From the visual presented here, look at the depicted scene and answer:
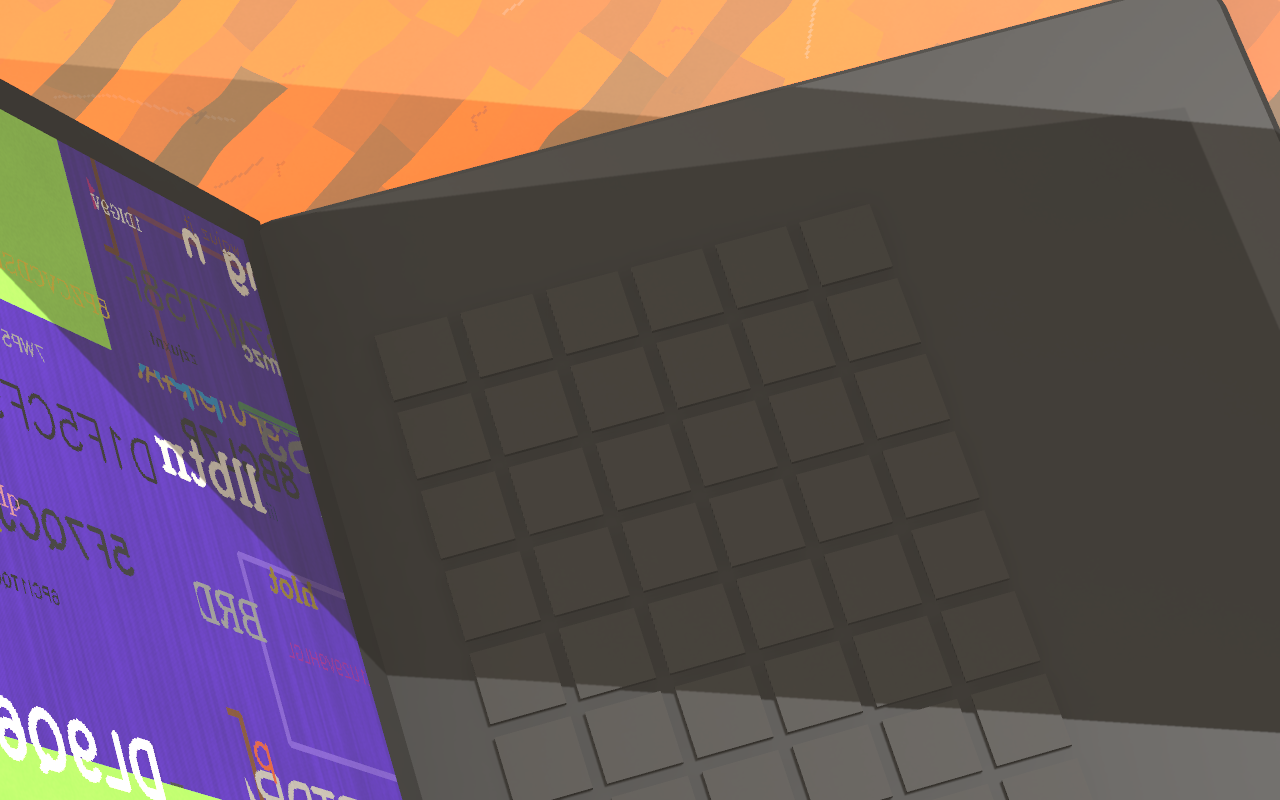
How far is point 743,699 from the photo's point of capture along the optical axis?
713mm

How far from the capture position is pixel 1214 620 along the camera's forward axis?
2.365 feet

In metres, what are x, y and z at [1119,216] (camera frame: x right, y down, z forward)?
(0.104, -0.040, 0.762)

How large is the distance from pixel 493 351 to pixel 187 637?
12.4cm

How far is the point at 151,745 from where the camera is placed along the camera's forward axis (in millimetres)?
619

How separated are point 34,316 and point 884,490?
0.186 metres

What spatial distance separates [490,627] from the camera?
720mm

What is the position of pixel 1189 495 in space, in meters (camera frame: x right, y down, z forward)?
(0.115, 0.020, 0.733)

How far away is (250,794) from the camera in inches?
25.30

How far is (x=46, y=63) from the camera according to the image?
2.609 feet

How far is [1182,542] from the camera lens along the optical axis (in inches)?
28.69

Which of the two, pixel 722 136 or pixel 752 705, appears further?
pixel 722 136

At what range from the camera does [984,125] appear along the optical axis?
0.773 m

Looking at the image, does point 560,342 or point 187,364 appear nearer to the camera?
point 187,364

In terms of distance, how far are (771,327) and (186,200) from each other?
0.415 ft

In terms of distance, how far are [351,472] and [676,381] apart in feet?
0.234

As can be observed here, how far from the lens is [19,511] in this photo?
24.26 inches

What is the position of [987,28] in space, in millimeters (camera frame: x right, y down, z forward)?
(79, -84, 798)

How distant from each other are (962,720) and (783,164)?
0.440 ft

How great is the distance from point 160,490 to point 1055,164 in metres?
0.219
